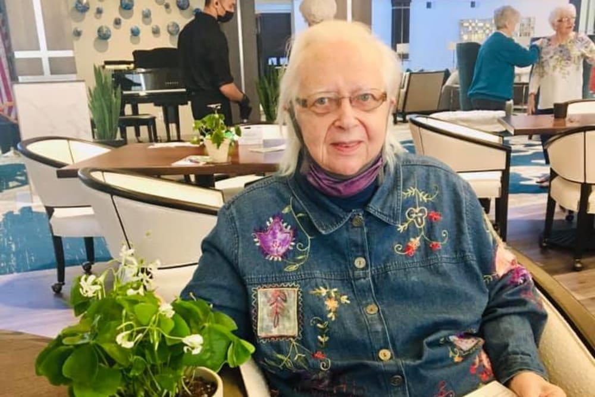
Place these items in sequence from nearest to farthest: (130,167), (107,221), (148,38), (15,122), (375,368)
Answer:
(375,368), (107,221), (130,167), (15,122), (148,38)

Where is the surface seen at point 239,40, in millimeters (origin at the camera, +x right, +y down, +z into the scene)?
(-827, -2247, 7742)

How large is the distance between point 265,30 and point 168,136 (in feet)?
21.6

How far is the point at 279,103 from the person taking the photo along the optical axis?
132 centimetres

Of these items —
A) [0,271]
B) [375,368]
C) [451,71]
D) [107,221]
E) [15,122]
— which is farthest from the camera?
[451,71]

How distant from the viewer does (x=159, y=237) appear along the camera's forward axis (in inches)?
78.2

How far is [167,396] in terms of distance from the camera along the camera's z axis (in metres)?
0.76

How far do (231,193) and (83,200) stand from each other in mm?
849

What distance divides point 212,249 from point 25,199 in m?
5.14

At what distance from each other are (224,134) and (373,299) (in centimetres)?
165

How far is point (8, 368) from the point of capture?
3.41 feet

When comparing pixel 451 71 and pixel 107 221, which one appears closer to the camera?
pixel 107 221

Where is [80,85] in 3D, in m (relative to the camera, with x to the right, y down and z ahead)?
(-2.21, -1.15, 5.51)

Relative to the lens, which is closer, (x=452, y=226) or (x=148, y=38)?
(x=452, y=226)

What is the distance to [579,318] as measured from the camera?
3.85 ft

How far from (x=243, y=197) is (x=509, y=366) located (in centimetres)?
68

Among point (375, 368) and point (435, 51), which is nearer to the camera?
point (375, 368)

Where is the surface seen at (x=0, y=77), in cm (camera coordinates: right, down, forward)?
(-434, -177, 794)

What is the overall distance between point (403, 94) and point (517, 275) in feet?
31.4

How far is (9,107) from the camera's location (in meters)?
7.72

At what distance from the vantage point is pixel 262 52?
11484mm

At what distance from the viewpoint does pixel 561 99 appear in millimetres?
4836

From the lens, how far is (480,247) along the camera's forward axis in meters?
1.21
